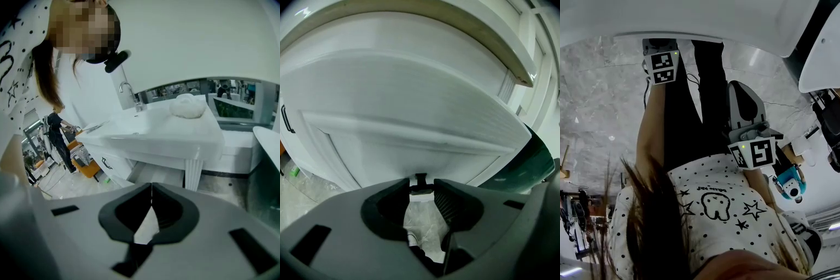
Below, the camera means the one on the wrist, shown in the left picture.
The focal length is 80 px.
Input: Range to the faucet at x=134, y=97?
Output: 63.0cm
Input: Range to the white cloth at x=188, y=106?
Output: 26.4cm
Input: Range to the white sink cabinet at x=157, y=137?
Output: 18.1cm
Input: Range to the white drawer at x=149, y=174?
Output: 43.2cm
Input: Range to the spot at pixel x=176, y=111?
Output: 32.2cm
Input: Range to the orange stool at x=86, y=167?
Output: 105.6cm
